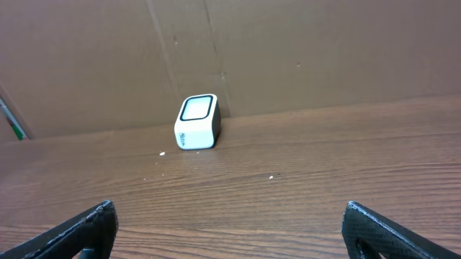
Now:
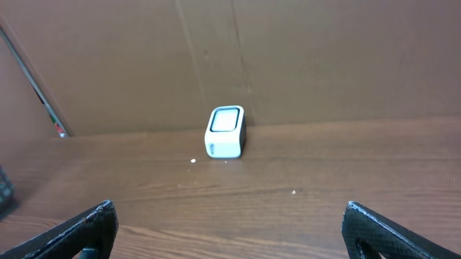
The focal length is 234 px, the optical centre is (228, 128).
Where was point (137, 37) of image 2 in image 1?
[101, 24]
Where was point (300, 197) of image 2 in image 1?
[277, 181]
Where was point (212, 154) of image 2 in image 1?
[183, 145]
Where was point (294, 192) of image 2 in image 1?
[271, 177]
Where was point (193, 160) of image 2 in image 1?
[162, 153]
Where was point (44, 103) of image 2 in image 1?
[1, 105]
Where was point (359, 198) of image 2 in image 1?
[342, 178]
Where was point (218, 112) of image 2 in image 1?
[189, 101]
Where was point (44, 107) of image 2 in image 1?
[1, 110]
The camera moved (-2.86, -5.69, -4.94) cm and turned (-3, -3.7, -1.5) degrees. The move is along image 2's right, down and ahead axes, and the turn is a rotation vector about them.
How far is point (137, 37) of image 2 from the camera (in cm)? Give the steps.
In image 1: (101, 24)
Lens distortion: small
Without the rotation = (101, 24) rotated by (3, 3.7, 1.5) degrees = (120, 9)
Parallax in y = 9 - 37 = -28 px
Pixels from centre = 9 - 128 = -119 px
Depth = (focal length * move down - pixels from centre * move ahead) / parallax = (234 * (-5.69) - (-119) * (-4.94)) / (-28) = (-1331.46 - 587.86) / (-28) = -1919.32 / (-28) = 68.5 cm
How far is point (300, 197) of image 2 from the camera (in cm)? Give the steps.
In image 1: (277, 181)
Lens distortion: small
Without the rotation = (277, 181) rotated by (3, 3.7, 1.5) degrees = (291, 170)
Parallax in y = 170 - 197 = -27 px
Pixels from centre = 170 - 128 = 42 px
Depth = (focal length * move down - pixels from centre * move ahead) / parallax = (234 * (-5.69) - 42 * (-4.94)) / (-27) = (-1331.46 - (-207.48)) / (-27) = -1123.98 / (-27) = 41.6 cm
